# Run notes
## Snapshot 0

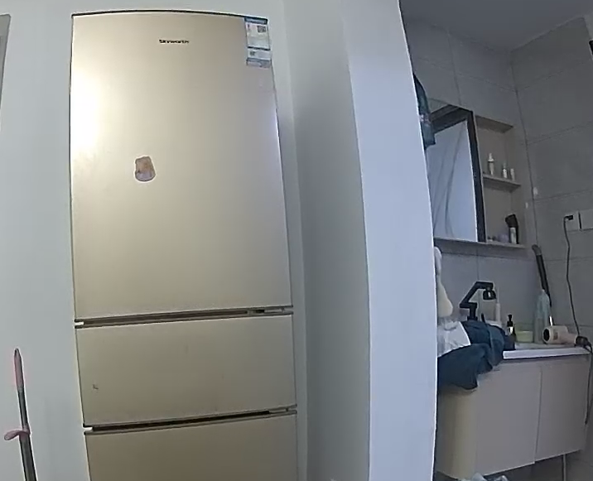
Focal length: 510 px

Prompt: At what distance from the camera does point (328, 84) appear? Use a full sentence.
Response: The camera sees point (328, 84) at a depth of 168 cm.

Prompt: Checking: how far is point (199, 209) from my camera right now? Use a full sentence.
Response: Seen from the camera, point (199, 209) lies at a depth of 122 cm.

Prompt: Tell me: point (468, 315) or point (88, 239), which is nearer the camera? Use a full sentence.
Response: Of point (468, 315) and point (88, 239), the shallower in depth is point (88, 239).

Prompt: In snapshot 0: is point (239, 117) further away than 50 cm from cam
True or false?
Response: True.

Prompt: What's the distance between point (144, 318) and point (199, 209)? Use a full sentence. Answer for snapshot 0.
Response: The distance from point (144, 318) to point (199, 209) is 29 cm.

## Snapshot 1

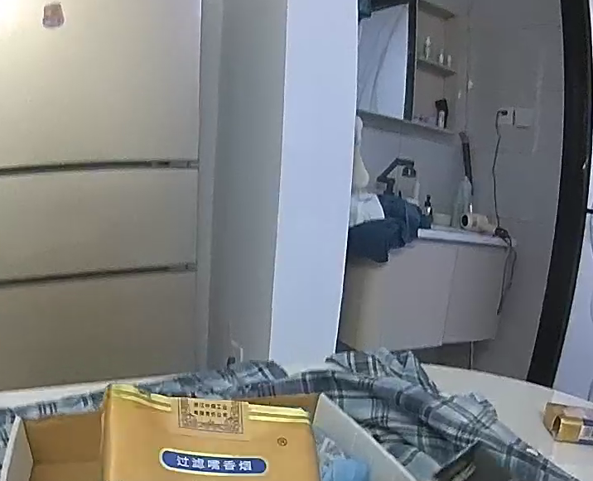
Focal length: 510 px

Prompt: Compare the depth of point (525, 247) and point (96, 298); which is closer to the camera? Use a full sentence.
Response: From the camera's viewpoint, the closer of point (525, 247) and point (96, 298) is point (96, 298).

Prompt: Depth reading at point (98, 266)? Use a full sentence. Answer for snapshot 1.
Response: Relative to the camera, point (98, 266) sits at a depth of 109 cm.

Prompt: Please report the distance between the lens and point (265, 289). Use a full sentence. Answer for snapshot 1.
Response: The z-distance from the camera to point (265, 289) is 148 cm.

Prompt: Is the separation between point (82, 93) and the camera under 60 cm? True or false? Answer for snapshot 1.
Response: False.

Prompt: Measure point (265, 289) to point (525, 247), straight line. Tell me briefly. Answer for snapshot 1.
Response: Straight-line distance, point (265, 289) to point (525, 247): 125 cm.

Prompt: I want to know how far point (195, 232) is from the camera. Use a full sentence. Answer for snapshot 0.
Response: The distance between the lens and point (195, 232) is 121 cm.

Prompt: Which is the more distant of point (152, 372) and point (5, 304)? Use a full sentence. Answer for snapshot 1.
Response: Seen from the camera, of point (152, 372) and point (5, 304) the further one is point (152, 372).

